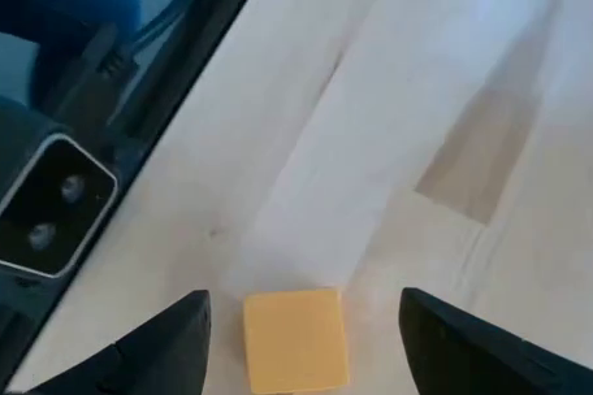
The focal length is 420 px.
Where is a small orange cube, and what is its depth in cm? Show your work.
Location: (295, 341)
Edges: (292, 292), (299, 393)
Size in pixels = √((299 - 292)² + (393 - 292)²) = 101 px
Physical size ≈ 3.0 cm
Distance from the camera = focal length × physical size / size in pixels = 420 × 3.0 / 101 = 12.5 cm
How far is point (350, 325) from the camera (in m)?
0.16
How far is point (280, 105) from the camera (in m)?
0.18
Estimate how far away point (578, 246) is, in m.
0.16
